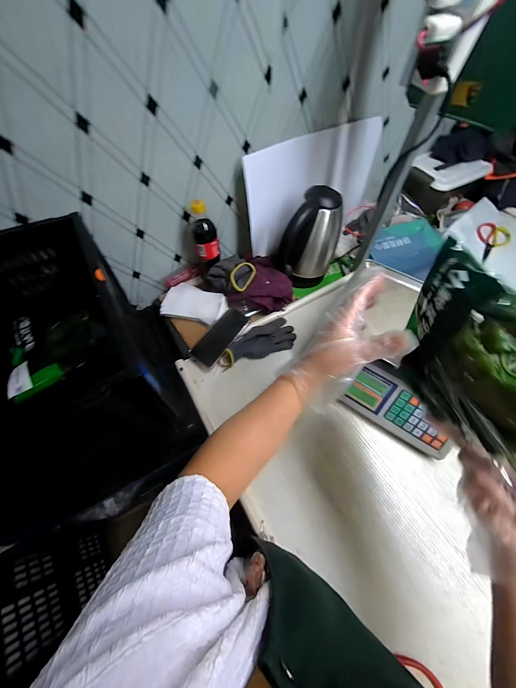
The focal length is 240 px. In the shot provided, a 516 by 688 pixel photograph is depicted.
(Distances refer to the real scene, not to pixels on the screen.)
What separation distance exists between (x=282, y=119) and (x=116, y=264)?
1.619 feet

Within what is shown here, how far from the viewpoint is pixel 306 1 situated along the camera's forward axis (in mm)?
409

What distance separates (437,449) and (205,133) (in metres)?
0.758

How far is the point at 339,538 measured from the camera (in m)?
0.444

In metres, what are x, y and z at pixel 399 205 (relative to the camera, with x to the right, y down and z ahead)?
(0.488, -0.476, 0.843)

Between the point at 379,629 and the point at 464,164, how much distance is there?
124.5 centimetres

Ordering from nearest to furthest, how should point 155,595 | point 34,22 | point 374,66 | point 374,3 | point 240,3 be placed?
point 155,595 < point 34,22 < point 240,3 < point 374,3 < point 374,66

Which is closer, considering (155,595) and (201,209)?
(155,595)

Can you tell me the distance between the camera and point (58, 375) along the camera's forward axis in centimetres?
46.6

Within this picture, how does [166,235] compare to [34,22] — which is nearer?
[34,22]

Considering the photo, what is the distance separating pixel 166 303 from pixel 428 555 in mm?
777

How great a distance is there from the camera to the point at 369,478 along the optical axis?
1.600ft

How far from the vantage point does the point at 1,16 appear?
290 mm

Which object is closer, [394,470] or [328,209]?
[394,470]

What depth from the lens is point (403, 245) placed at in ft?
2.500

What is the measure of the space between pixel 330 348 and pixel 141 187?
50.2 cm

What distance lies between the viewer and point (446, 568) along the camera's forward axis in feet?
1.380

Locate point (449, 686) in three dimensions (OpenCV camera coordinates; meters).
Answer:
(0.277, 0.494, 0.353)

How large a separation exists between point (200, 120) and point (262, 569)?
67.2 cm

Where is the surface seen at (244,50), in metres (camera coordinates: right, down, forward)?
(-0.022, -0.502, 0.418)

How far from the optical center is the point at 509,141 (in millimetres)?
758

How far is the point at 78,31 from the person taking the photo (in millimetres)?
322

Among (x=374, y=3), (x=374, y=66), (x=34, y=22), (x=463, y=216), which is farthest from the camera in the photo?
(x=463, y=216)
